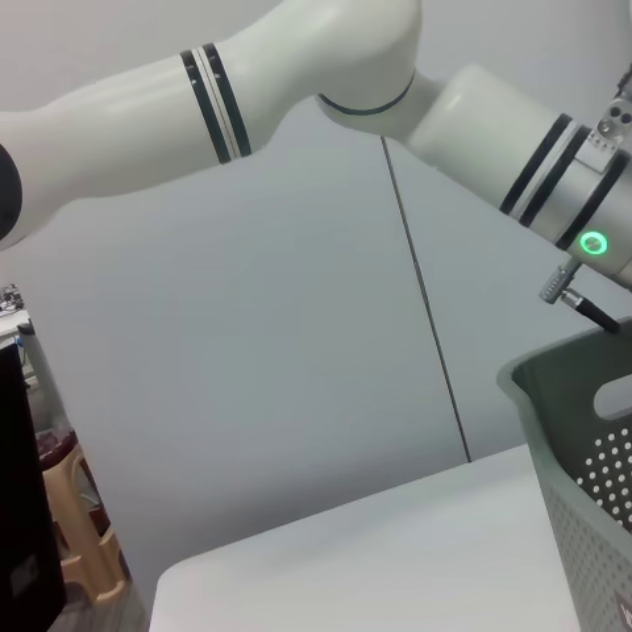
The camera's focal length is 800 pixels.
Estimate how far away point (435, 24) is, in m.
0.763
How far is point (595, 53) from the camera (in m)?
0.781
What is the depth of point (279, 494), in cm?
86.3
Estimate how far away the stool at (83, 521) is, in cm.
227.6
